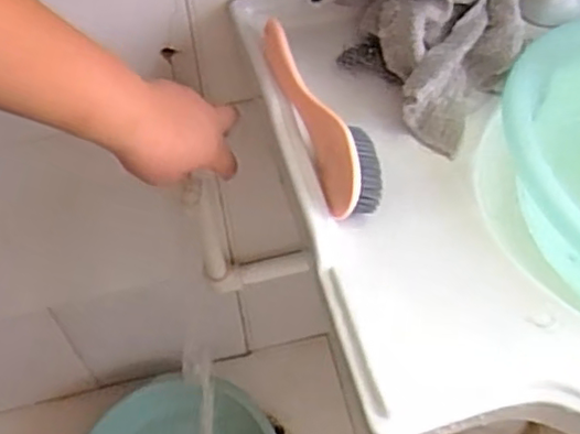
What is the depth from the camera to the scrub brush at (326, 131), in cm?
52.9
